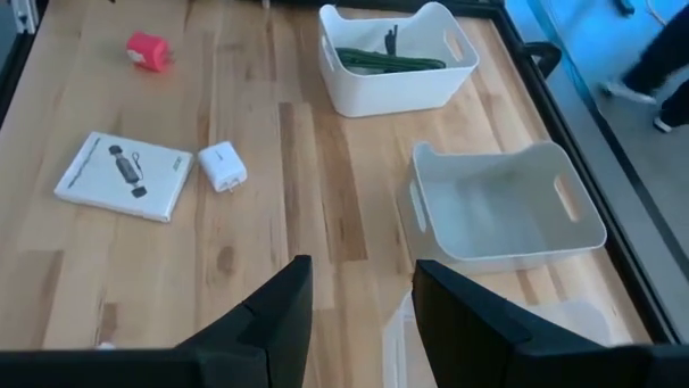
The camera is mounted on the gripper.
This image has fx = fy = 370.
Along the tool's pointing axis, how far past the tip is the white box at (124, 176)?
11.0 in
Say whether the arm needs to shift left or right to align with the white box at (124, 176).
Left
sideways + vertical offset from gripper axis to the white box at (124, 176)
Left by 9.2 in; down by 2.1 in
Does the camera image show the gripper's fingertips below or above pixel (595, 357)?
Above
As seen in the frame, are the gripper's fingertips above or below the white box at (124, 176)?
Below
